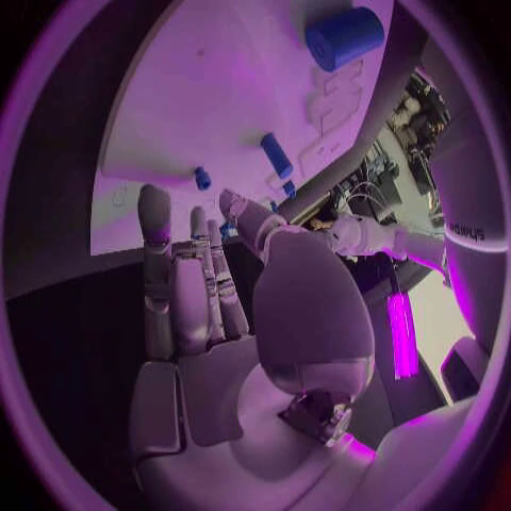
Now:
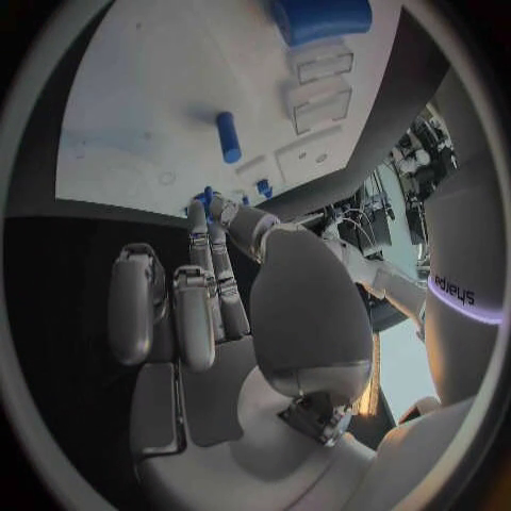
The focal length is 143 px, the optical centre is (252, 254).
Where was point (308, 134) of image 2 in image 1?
[326, 133]
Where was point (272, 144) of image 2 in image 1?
[297, 149]
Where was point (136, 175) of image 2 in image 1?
[180, 208]
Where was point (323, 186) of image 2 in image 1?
[334, 170]
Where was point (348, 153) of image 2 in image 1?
[355, 135]
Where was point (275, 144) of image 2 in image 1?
[299, 148]
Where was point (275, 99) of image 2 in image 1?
[303, 112]
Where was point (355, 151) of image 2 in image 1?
[360, 131]
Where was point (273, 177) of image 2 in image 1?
[295, 176]
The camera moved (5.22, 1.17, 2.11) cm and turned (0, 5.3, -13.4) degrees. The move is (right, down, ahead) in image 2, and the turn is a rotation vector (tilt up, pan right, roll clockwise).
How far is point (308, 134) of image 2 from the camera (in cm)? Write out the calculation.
Same point in image 1: (326, 133)
Lens distortion: too large to triangulate
Depth by eye ≈ 16.9 cm
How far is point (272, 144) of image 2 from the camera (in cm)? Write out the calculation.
Same point in image 1: (297, 149)
Lens distortion: too large to triangulate
Depth by eye ≈ 17.8 cm
